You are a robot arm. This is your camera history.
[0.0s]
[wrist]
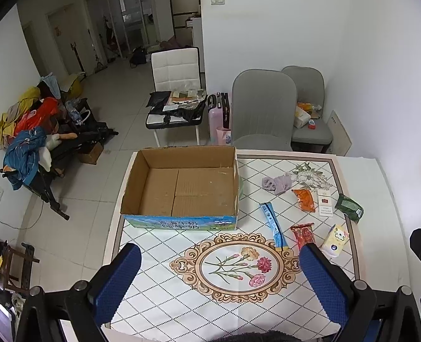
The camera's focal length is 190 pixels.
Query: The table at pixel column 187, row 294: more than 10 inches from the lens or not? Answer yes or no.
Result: yes
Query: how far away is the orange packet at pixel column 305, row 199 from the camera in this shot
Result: 21.8 inches
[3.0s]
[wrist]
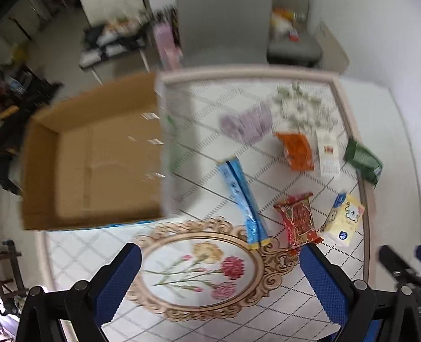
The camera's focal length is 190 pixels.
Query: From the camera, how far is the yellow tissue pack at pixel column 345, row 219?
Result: 11.3 inches
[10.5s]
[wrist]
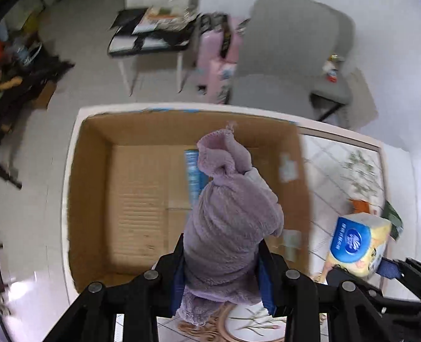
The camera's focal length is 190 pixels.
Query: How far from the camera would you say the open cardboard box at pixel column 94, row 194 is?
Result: 10.6 inches
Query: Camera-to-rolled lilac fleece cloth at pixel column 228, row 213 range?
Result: 3.4 inches
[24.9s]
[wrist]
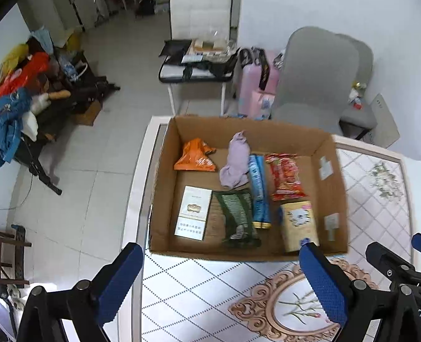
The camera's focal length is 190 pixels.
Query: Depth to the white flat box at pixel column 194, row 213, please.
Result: 14.3 inches
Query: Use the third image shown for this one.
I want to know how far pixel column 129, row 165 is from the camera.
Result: 12.8 inches
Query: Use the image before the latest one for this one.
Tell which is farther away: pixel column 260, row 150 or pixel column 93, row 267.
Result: pixel column 260, row 150
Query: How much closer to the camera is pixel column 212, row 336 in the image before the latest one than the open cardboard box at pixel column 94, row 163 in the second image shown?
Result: 3.6 inches
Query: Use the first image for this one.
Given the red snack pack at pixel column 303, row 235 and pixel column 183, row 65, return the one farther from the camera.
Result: pixel column 183, row 65
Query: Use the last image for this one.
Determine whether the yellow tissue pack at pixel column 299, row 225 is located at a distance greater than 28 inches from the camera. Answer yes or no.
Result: no
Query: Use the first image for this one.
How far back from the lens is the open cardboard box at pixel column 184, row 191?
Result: 25.2 inches
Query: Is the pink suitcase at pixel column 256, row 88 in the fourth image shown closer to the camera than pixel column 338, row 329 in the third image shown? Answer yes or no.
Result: no
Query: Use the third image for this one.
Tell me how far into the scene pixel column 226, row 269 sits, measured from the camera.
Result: 3.4 inches
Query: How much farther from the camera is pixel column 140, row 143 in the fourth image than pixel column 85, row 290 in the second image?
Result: 48.7 inches
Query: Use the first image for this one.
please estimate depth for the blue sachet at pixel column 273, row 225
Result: 21.1 inches
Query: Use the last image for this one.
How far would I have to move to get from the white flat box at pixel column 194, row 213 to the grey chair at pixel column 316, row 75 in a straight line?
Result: 31.9 inches
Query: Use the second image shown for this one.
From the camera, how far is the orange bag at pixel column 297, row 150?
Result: 12.7 inches
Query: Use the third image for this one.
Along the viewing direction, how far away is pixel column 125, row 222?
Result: 11.8 inches
